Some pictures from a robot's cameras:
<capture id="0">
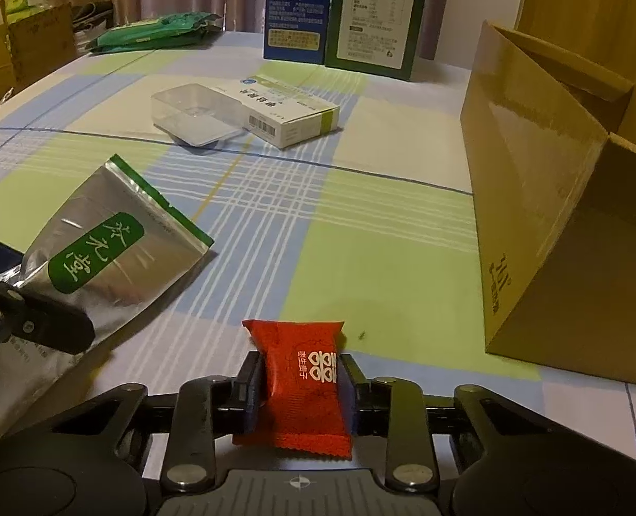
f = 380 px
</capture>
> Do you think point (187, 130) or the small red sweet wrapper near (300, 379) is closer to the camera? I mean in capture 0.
the small red sweet wrapper near (300, 379)
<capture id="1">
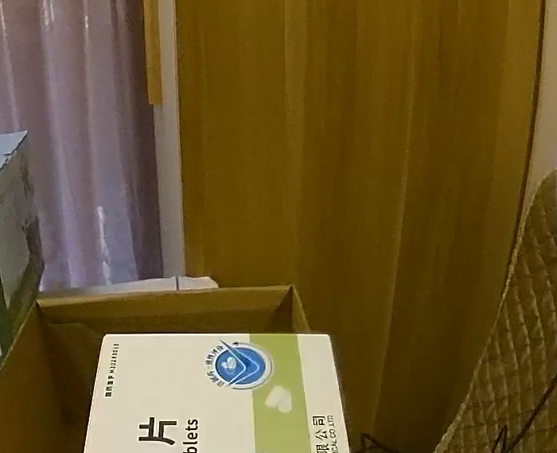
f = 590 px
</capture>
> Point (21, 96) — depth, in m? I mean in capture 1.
about 1.385 metres
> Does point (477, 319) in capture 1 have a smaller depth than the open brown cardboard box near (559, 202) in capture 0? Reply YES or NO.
NO
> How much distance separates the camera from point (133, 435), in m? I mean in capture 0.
about 0.068 metres
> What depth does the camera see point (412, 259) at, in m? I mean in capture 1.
about 0.855 metres
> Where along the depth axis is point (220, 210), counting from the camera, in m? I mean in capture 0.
about 0.255 metres
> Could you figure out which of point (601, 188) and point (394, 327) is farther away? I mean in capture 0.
point (394, 327)
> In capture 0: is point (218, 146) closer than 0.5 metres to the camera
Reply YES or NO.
YES
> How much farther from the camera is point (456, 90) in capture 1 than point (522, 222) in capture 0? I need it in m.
0.601 metres
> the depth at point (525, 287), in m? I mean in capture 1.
about 0.748 metres
